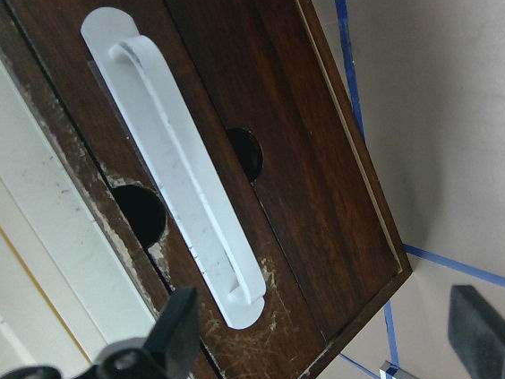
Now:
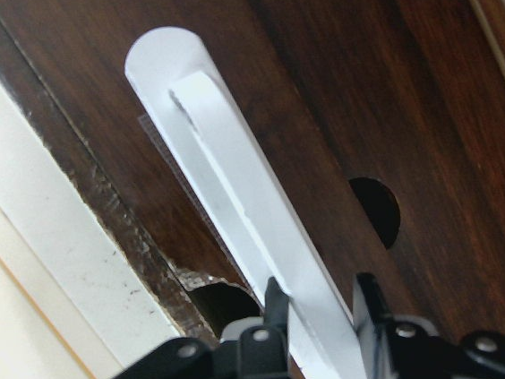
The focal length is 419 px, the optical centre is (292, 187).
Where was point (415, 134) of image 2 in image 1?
[273, 105]
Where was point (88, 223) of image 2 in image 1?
[32, 131]
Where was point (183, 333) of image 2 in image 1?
[106, 224]
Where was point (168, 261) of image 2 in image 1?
[101, 163]
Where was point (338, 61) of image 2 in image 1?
[226, 47]
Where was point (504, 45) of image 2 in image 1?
[324, 59]
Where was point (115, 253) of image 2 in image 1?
[52, 158]
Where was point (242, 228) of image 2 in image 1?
[166, 136]
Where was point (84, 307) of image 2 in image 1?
[21, 199]
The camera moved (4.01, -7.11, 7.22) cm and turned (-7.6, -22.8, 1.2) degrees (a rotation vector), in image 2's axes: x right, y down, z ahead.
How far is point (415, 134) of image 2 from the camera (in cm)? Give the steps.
In image 1: (273, 105)
Lens distortion: small
Without the rotation = (273, 105) rotated by (7.6, 22.8, -1.2) degrees = (446, 36)
Disparity in y = 36 - 134 = -98 px
Pixels from centre = 36 - 187 = -151 px
Depth = (focal length * move down - pixels from centre * move ahead) / disparity = (419 * (-7.11) - (-151) * 7.22) / (-98) = (-2979.09 - (-1090.22)) / (-98) = -1888.87 / (-98) = 19.3 cm
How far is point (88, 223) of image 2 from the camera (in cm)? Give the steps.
In image 1: (32, 131)
Lens distortion: small
Without the rotation = (32, 131) rotated by (7.6, 22.8, -1.2) degrees = (221, 88)
Disparity in y = 88 - 223 = -135 px
Pixels from centre = 88 - 187 = -99 px
Depth = (focal length * move down - pixels from centre * move ahead) / disparity = (419 * (-7.11) - (-99) * 7.22) / (-135) = (-2979.09 - (-714.78)) / (-135) = -2264.31 / (-135) = 16.8 cm
